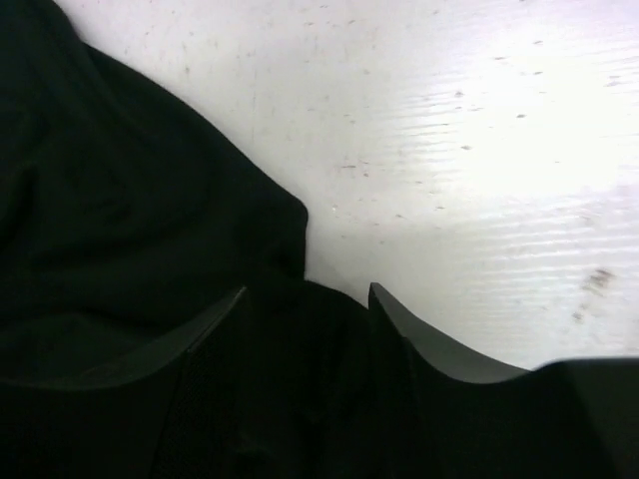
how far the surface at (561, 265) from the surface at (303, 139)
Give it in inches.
5.1 inches
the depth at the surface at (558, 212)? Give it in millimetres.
163 millimetres
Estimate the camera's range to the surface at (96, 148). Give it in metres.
0.213 metres
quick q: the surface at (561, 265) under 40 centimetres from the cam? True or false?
true
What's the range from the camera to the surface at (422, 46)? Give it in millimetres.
171 millimetres
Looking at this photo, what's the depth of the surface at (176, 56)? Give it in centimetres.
20.6 centimetres
